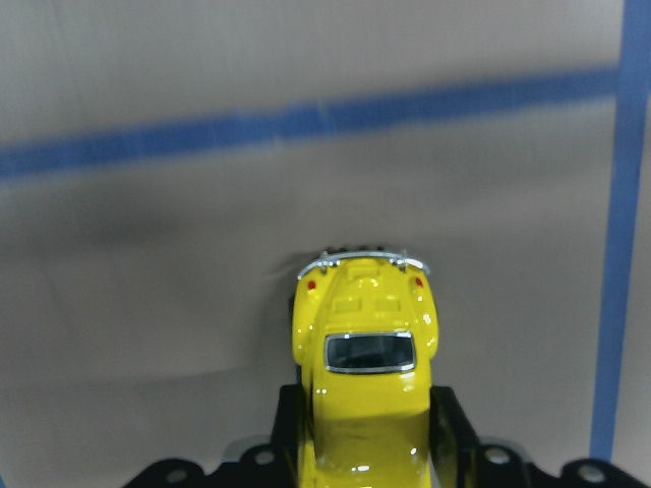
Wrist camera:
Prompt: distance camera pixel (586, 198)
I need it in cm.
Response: 15 centimetres.

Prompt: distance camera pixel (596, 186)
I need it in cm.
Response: 15 centimetres.

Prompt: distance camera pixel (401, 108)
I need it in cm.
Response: 14 centimetres.

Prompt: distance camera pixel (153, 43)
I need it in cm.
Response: 13 centimetres.

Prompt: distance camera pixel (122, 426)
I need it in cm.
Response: 17 centimetres.

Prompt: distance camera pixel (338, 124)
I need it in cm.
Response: 14 centimetres.

